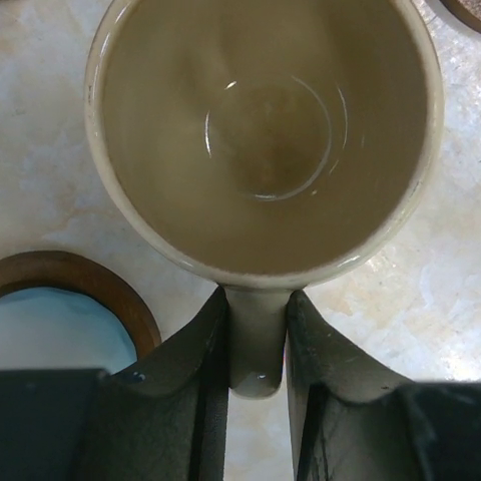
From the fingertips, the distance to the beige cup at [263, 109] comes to 0.07 metres.
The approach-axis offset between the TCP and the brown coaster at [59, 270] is 0.04 metres.
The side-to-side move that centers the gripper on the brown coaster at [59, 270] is 0.10 metres to the left.
